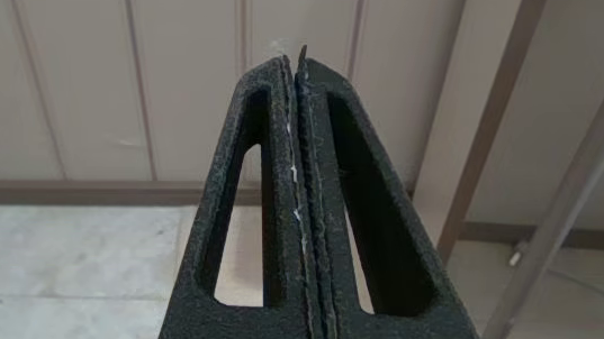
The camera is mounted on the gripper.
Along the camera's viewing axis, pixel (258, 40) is 84 centimeters out.
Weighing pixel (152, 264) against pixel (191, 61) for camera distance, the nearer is pixel (191, 61).
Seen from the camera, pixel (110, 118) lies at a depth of 93 centimeters.
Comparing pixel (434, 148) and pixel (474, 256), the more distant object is pixel (474, 256).
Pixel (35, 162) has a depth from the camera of 99 centimeters.
